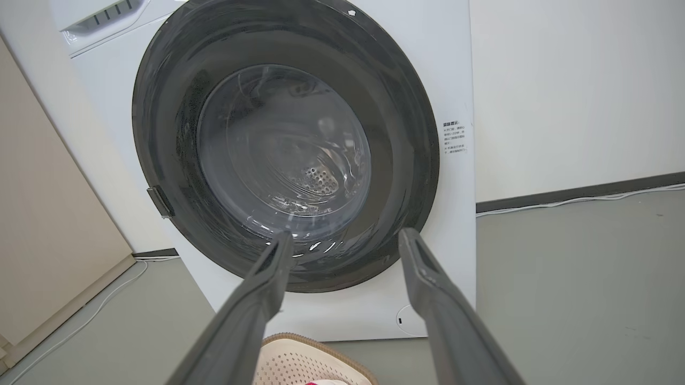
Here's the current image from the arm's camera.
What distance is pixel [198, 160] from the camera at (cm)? 36.7 cm
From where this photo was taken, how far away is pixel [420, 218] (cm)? 34.1 cm
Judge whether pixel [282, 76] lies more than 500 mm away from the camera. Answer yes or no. no
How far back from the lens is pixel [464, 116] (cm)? 31.4 cm
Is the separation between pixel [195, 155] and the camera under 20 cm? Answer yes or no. no
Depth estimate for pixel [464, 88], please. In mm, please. 301 mm
